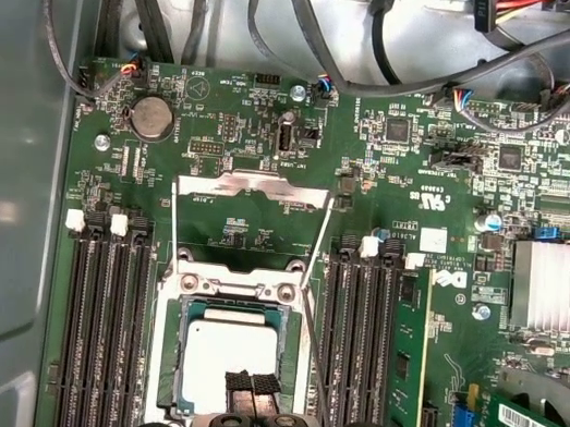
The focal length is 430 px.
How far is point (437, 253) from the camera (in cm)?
21.3
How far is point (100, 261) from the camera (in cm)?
20.7
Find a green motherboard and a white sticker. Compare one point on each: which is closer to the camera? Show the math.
Green motherboard: pixel (422, 258), depth ≈ 19.3 cm
White sticker: pixel (434, 239), depth ≈ 21.3 cm
Compare the depths: 19.3 < 21.3
Closer to the camera: green motherboard
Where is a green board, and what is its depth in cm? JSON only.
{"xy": [378, 142], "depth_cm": 21.6}
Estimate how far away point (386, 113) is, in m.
0.217
